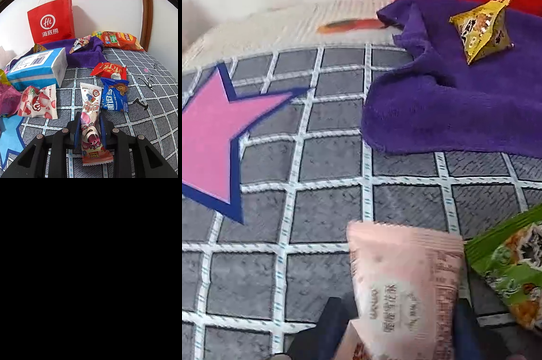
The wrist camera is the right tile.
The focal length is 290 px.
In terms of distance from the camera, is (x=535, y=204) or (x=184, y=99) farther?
(x=184, y=99)

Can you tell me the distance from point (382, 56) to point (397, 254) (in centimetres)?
19.5

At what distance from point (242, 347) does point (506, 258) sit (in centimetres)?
12.4

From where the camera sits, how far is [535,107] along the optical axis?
0.471ft

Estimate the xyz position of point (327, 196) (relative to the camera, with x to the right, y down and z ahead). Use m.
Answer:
(-0.018, 0.008, 0.153)

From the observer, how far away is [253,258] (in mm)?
133

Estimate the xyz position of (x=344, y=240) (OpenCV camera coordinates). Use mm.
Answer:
(-8, 28, 136)

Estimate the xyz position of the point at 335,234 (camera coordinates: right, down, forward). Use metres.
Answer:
(-0.013, 0.026, 0.139)

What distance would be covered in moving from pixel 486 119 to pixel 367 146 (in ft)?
0.230

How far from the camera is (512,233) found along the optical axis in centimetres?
11.8

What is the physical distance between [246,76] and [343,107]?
112mm

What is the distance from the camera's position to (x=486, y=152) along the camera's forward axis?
6.56 inches

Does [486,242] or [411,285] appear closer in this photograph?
[411,285]

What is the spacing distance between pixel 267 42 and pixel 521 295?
33.2cm

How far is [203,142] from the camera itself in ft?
0.636

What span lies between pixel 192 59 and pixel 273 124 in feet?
0.746

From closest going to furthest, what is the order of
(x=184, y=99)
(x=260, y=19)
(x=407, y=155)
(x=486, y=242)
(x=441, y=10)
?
1. (x=486, y=242)
2. (x=407, y=155)
3. (x=184, y=99)
4. (x=441, y=10)
5. (x=260, y=19)

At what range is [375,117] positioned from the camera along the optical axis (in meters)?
0.164

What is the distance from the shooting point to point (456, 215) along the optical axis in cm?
14.1

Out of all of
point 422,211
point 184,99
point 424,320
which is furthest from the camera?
point 184,99

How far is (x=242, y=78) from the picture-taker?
9.45 inches

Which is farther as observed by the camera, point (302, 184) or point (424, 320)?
point (302, 184)

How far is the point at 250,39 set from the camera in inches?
12.25
